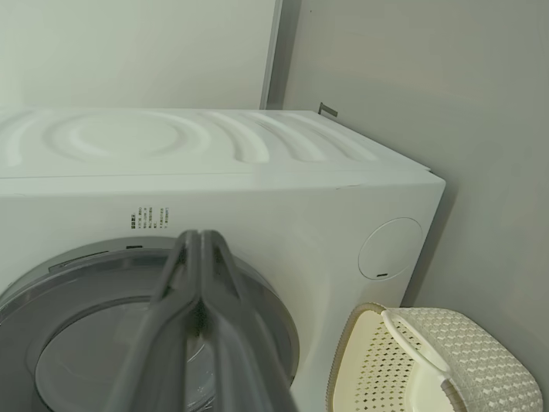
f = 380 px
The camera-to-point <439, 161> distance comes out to 69.3 cm.
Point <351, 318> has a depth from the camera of 59.6 cm.
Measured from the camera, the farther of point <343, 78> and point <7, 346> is point <343, 78>.
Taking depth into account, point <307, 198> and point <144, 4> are 66.8 cm apart.
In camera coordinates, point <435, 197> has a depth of 55.3 cm.
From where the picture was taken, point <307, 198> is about 49.1 cm away.
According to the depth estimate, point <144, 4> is 85.4 cm from the camera.
